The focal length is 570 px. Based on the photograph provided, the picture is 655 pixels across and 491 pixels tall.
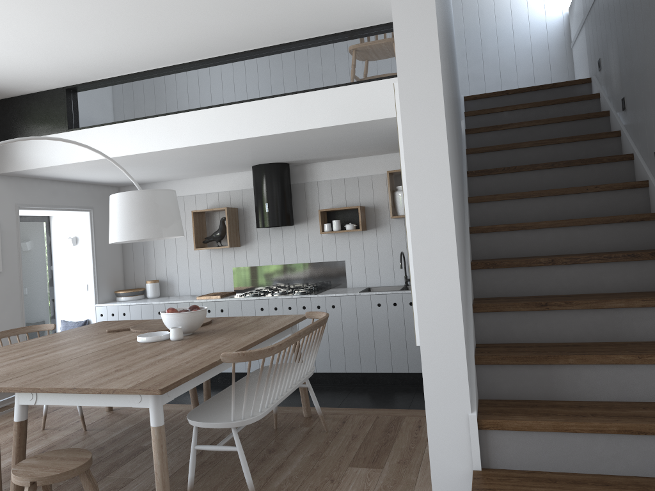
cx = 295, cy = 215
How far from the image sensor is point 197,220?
651 centimetres

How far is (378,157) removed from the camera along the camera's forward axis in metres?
6.05

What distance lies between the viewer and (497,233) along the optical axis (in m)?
3.25

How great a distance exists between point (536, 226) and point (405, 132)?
1305 mm

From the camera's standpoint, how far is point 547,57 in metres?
5.52

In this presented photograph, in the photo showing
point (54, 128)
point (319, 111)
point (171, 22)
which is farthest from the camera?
point (54, 128)

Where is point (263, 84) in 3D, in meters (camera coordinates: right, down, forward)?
(-0.25, -1.05, 4.51)

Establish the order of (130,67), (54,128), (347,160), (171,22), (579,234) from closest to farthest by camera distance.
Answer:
(579,234)
(171,22)
(130,67)
(54,128)
(347,160)

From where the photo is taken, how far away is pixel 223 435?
3953mm

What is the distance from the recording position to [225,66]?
15.2 ft

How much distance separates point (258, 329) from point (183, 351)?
698 millimetres

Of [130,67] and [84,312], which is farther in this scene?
[84,312]

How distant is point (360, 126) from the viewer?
435 cm

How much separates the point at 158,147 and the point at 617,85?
136 inches

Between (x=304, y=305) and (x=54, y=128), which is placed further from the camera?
(x=304, y=305)

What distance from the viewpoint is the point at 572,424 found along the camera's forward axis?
211cm

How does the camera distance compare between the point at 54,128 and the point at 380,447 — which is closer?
the point at 380,447

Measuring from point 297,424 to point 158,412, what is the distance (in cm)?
184

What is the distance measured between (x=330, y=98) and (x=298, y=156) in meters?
1.52

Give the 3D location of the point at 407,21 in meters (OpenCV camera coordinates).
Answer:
(0.46, -0.80, 2.32)

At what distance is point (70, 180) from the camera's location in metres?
6.16

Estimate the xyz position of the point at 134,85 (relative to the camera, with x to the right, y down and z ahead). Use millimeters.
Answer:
(-1395, -1123, 4907)

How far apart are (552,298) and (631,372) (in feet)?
1.70
